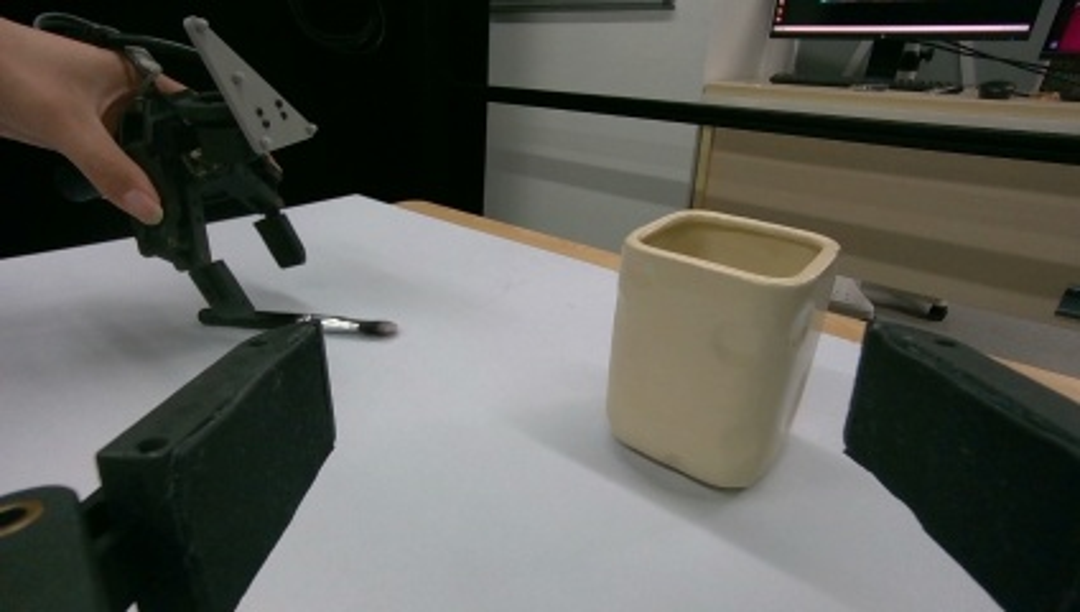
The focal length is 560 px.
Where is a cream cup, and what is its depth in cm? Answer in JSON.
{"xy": [711, 345], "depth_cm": 22.3}
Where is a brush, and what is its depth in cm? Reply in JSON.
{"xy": [337, 327], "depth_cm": 38.3}
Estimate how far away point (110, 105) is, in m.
0.314
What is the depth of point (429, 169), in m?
1.654
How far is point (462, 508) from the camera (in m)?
0.238
